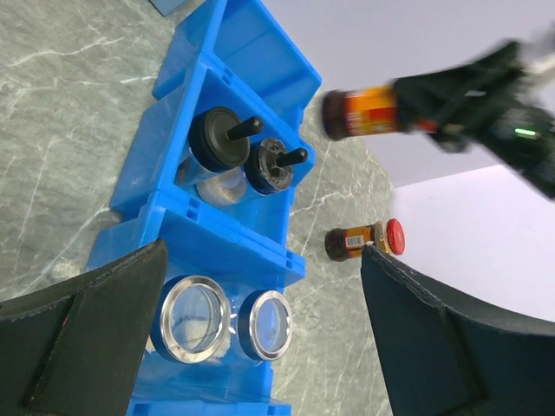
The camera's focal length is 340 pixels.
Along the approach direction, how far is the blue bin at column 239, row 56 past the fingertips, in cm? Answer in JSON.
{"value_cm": 40.4}

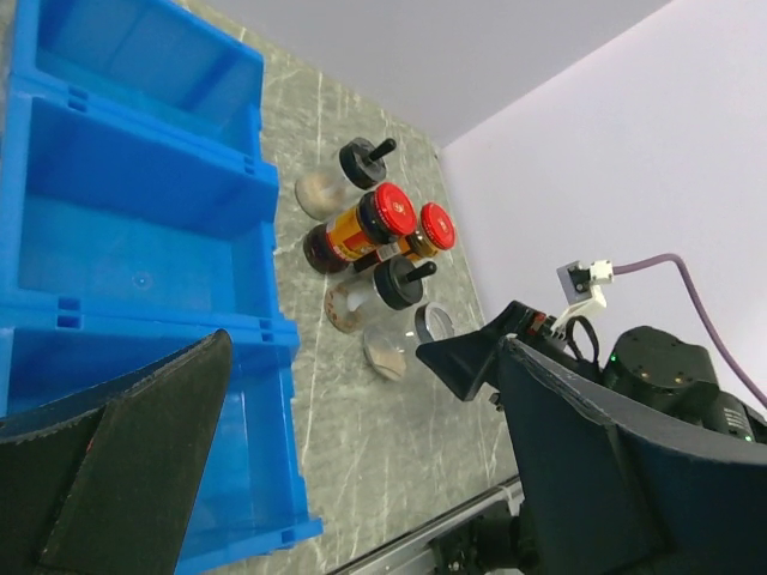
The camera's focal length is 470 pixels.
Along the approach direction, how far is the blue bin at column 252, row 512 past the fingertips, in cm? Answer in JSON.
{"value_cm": 2.8}

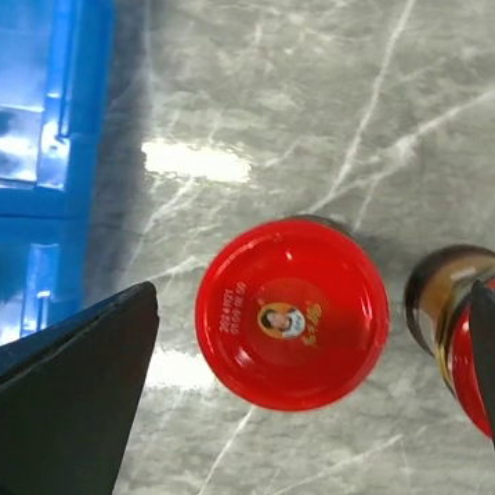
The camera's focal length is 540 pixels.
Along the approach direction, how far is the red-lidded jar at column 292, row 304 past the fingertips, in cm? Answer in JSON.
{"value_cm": 1.5}

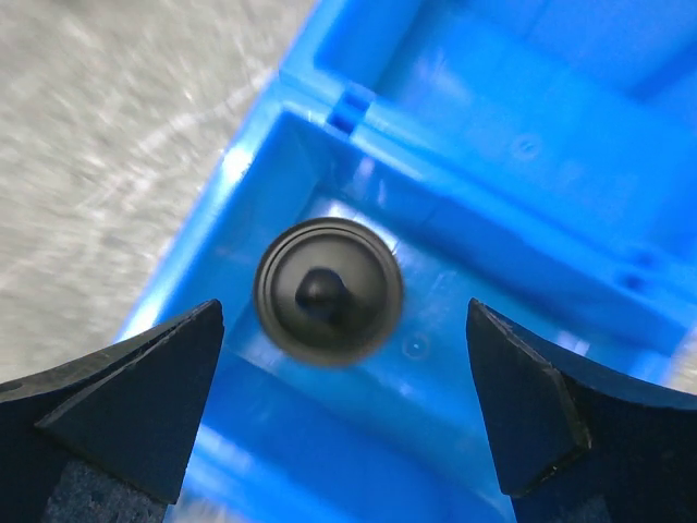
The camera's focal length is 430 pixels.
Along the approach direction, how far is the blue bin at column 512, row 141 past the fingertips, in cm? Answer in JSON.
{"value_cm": 16.4}

